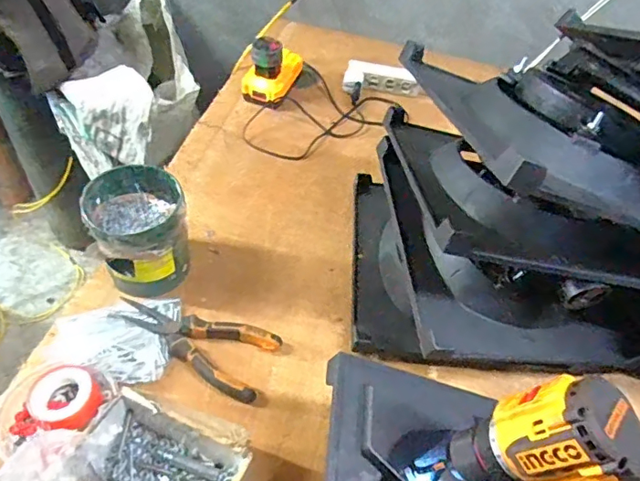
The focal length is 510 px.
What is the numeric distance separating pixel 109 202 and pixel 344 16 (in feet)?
2.242

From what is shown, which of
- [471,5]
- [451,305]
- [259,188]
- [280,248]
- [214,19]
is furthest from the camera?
[214,19]

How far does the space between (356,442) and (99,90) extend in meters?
0.897

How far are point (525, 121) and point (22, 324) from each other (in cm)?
150.3

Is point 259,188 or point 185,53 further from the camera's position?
point 185,53

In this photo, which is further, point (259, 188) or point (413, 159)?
point (259, 188)

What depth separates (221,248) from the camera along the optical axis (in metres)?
0.705

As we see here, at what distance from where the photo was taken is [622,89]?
18.57 inches

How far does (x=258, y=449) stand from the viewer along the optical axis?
0.540 meters

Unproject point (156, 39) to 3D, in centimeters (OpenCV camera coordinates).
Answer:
(-37.5, -46.0, 117.6)

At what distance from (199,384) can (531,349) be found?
378 mm

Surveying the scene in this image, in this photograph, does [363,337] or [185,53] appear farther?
[185,53]

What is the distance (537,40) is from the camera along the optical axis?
1.035m

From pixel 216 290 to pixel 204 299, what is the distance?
2.0cm

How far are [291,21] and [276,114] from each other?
1.022ft

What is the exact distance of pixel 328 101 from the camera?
94.9cm

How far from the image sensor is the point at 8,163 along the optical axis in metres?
1.498

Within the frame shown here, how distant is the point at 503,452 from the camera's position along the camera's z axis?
362mm

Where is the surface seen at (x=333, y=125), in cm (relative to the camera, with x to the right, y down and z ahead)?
(2.4, -20.3, 90.9)

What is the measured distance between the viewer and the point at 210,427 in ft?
1.576

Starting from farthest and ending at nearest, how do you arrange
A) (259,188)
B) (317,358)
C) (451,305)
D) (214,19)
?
(214,19) → (259,188) → (317,358) → (451,305)

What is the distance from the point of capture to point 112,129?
3.487 feet

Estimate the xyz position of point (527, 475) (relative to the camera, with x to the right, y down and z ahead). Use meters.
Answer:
(0.142, 0.162, 0.354)
